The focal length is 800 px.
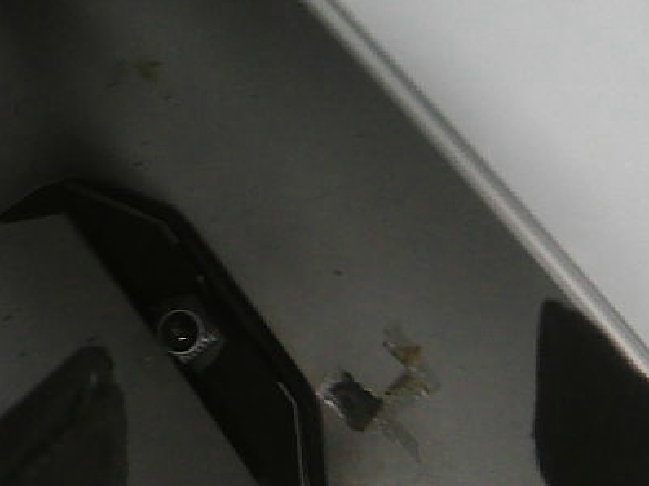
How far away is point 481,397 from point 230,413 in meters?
0.314

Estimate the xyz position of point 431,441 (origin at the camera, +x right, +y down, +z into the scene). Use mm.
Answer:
(129, 238, 996)

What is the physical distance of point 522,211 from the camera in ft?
1.297

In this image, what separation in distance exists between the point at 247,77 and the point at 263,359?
15.22 inches

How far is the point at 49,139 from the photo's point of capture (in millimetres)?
1087

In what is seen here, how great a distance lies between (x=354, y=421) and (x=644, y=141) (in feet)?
2.391

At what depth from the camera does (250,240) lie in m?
1.043

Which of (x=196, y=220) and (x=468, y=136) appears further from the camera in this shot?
(x=196, y=220)

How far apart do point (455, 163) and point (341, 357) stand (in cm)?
63.4

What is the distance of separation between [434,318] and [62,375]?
3.046 ft

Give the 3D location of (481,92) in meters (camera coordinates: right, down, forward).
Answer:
(0.075, -0.071, 0.377)

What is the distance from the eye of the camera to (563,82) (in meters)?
0.342

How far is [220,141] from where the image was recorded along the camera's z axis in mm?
1065

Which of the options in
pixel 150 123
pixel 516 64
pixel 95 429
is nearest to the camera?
pixel 95 429

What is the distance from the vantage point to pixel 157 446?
2.438 ft

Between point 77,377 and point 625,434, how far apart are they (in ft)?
0.208

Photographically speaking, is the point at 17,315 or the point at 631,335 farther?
the point at 17,315

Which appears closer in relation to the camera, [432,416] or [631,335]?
[631,335]

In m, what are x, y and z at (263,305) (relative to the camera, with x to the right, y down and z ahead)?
(-0.078, 0.079, 1.031)

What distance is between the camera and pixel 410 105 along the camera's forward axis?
0.413 m

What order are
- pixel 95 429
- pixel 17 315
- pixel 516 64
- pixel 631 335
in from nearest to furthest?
pixel 95 429
pixel 516 64
pixel 631 335
pixel 17 315

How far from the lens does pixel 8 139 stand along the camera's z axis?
109.2cm

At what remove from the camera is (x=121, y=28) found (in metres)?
1.096
